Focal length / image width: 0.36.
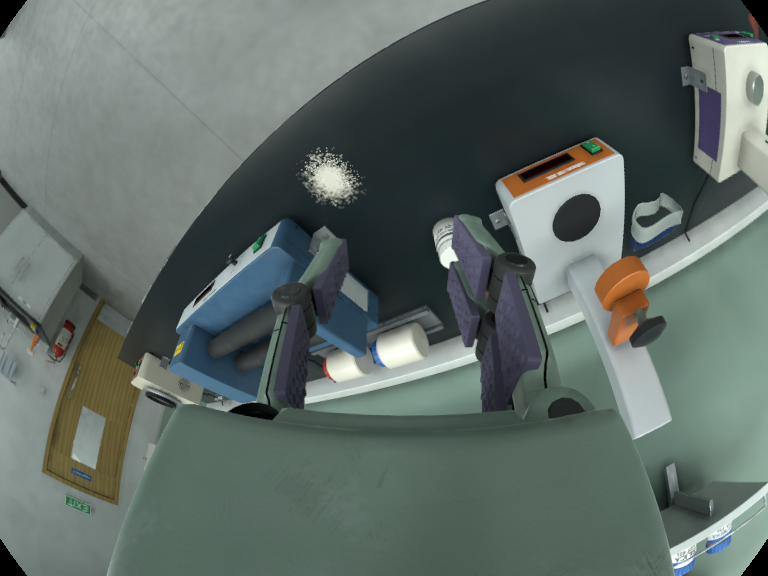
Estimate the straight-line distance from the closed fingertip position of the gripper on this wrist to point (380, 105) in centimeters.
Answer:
31.1

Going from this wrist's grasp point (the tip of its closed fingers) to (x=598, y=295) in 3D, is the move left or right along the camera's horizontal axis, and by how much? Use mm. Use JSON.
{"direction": "right", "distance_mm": 278}

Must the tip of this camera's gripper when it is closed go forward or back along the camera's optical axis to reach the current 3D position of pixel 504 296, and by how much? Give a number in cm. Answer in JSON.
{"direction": "back", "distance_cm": 5.0}

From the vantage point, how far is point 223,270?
561mm

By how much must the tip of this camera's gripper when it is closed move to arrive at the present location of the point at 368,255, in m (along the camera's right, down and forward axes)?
(-0.038, -0.055, 0.412)

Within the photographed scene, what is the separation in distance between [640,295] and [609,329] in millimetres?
89

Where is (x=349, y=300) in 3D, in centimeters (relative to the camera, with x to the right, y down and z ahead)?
(-6.5, 2.3, 51.5)

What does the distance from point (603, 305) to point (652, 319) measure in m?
0.078

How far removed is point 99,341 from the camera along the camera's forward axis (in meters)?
1.823

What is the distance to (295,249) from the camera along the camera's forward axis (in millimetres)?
434

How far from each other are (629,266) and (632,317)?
0.229ft

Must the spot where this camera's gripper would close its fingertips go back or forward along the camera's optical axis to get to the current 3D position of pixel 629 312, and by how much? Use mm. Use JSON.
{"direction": "forward", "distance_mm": 123}

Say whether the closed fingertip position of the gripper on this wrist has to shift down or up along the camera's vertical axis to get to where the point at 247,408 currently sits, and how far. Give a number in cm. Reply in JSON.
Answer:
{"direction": "down", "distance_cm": 3.6}

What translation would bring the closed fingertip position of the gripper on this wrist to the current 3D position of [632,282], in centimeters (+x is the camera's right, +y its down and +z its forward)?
(30.7, 0.2, 12.0)

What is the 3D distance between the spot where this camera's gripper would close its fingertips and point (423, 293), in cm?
51.3

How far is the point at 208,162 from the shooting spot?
113.6cm

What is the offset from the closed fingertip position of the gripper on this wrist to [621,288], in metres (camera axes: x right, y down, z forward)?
(0.292, 0.009, 0.128)

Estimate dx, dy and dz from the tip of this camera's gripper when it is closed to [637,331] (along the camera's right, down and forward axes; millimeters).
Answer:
(288, 59, 93)

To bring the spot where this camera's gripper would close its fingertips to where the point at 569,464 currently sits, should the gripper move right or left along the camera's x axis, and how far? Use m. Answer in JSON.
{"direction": "right", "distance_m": 0.019}

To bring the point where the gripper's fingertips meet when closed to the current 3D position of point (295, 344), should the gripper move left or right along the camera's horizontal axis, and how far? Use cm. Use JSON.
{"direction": "left", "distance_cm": 3.3}
